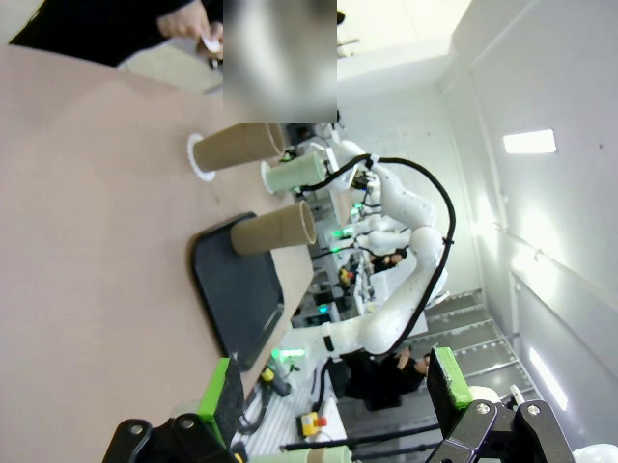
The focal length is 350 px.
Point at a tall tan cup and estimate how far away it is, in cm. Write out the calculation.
Position in the image: (286, 227)
Edges: (231, 235), (313, 221)
Apparent span = sqrt((313 - 231)^2 + (235 - 221)^2) = 83 px
True span ≈ 17.0 cm
Depth = focal length * true span / apparent span = 350 * 17.0 / 83 = 71.7 cm
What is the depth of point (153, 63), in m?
1.96
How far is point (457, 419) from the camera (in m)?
0.09
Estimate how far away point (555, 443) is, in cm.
6.3
